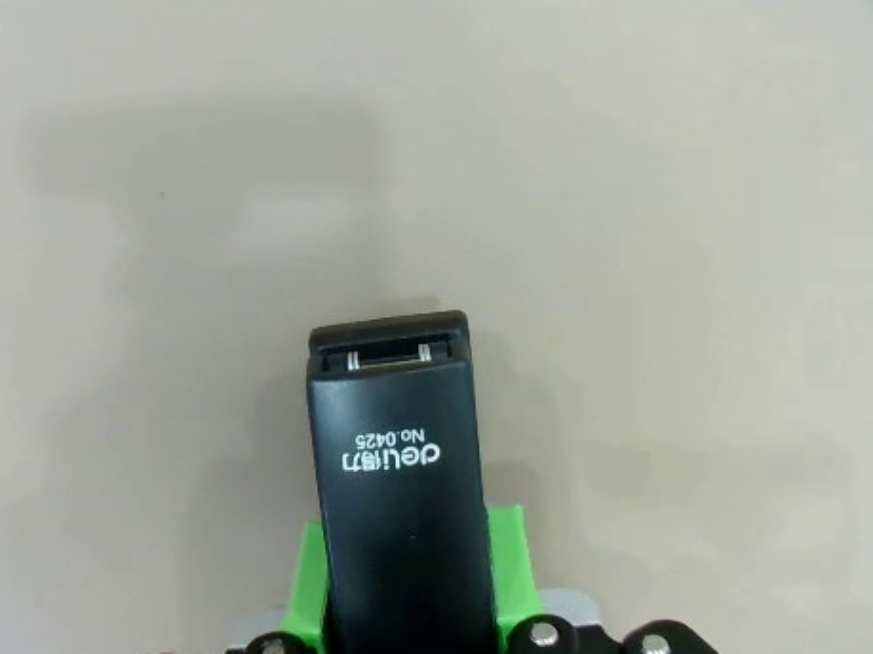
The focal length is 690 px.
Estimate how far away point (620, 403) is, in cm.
16.9
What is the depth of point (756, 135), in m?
0.151
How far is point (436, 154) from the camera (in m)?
0.147
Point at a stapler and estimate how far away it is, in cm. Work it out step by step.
Pixel: (400, 552)
Edges: (327, 564), (488, 549)
Span in the image = √((488 - 327)² + (564 - 549)²) = 162 px
True span ≈ 2.7 cm
Distance from the camera = focal length · true span / span in the image = 690 · 2.7 / 162 = 11.5 cm
